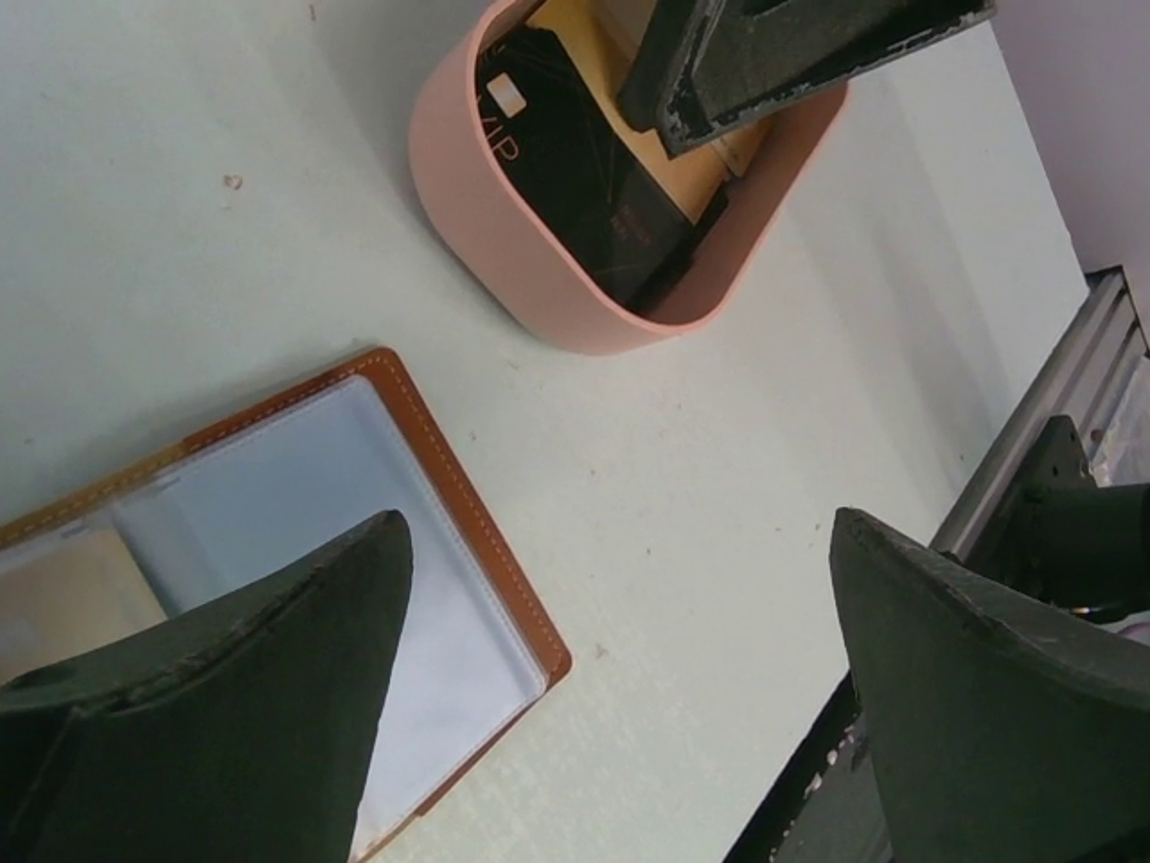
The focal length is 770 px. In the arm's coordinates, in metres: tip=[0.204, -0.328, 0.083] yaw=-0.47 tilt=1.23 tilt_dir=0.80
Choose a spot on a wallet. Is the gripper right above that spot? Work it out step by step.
Wallet: pixel (229, 504)
Where the gripper would land: (459, 549)
Gap right in the picture ≈ -0.054 m
Gap up in the picture ≈ 0.006 m
Picture right, in the arm's axes = (cos(yaw), sin(yaw)) = (cos(-0.47), sin(-0.47)) = (0.892, -0.453)
Picture up, in the arm's axes = (-sin(yaw), cos(yaw)) = (0.453, 0.892)
Move = gap right × picture right + gap up × picture up = -0.054 × (0.892, -0.453) + 0.006 × (0.453, 0.892) = (-0.045, 0.030) m
New position = tip + move = (0.204, -0.328) + (-0.045, 0.030) = (0.159, -0.298) m
Distance to move = √((-0.045)² + 0.030²) = 0.054 m
Lined up (within 0.02 m)? 0.054 ≥ 0.02, so no
